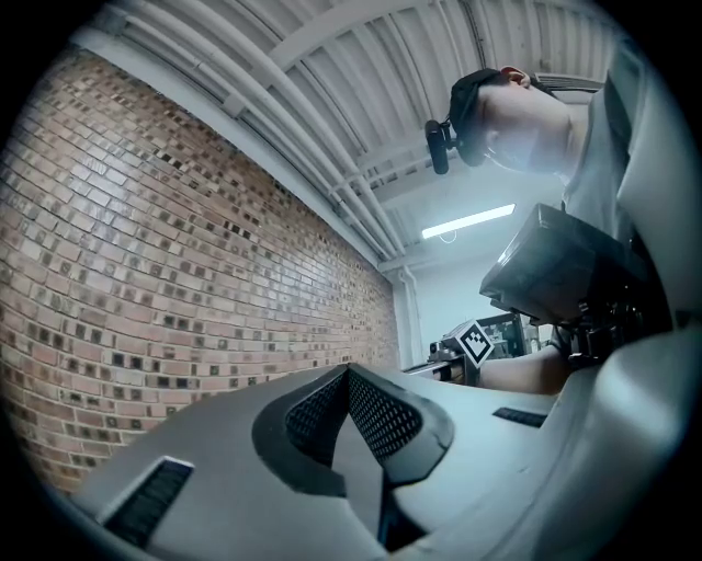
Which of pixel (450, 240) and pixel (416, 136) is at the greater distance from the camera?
Pixel (450, 240), I'd say.

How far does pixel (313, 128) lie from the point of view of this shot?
The camera is 1.20 meters from pixel (313, 128).

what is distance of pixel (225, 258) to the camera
It's 0.74 meters away.

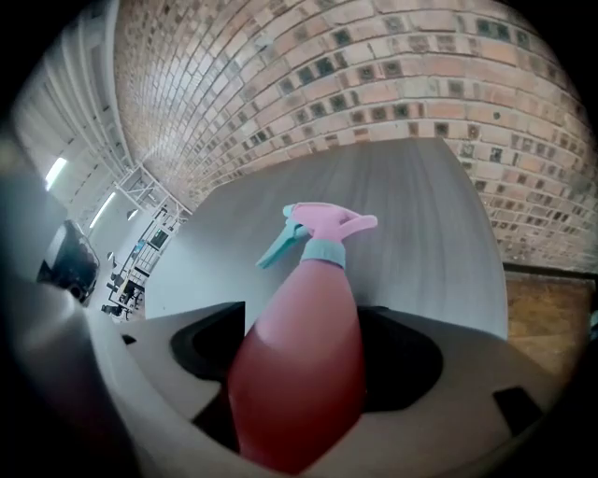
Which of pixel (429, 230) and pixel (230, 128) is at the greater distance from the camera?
Pixel (230, 128), I'd say.

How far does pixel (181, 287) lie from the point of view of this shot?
The camera is 0.33 meters from pixel (181, 287).

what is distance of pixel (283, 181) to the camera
It's 0.40 meters away.

